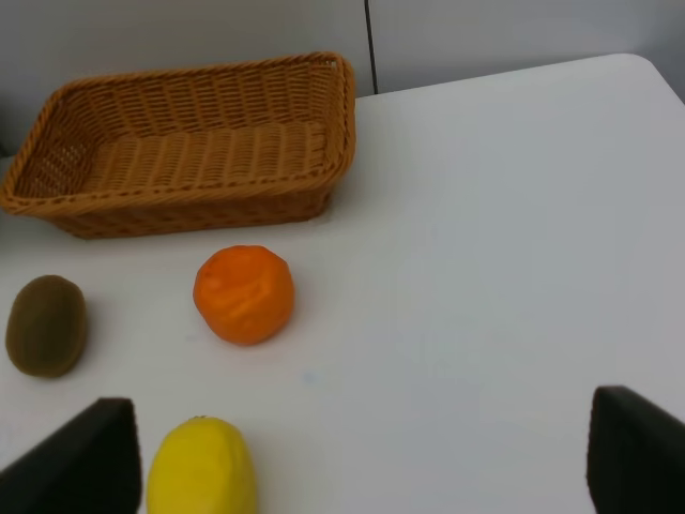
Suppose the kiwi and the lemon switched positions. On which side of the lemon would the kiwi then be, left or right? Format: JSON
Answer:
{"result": "right"}
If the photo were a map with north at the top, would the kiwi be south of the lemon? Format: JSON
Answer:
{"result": "no"}
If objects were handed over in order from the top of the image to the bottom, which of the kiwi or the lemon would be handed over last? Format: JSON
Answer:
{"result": "the lemon"}
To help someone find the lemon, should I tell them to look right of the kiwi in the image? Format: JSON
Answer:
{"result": "yes"}
